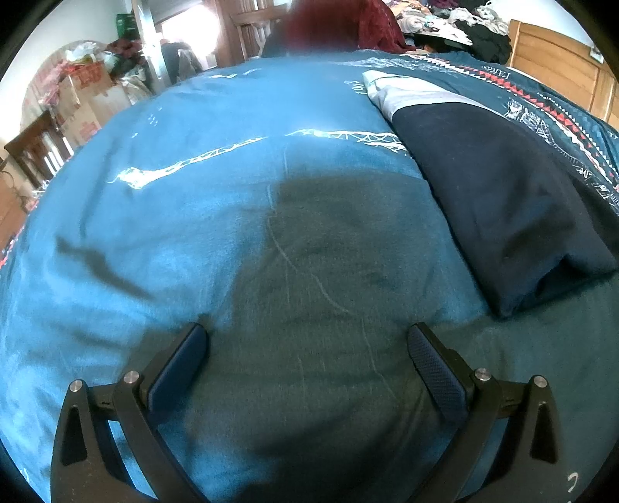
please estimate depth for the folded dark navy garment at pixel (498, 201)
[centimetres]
11

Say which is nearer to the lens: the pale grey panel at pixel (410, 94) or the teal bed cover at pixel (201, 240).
teal bed cover

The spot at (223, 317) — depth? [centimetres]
11

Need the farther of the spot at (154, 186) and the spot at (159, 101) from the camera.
spot at (159, 101)

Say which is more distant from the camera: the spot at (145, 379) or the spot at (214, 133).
spot at (214, 133)

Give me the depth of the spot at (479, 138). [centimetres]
13

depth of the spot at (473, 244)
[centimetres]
12

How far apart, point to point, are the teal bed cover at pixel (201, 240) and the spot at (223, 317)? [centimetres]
5

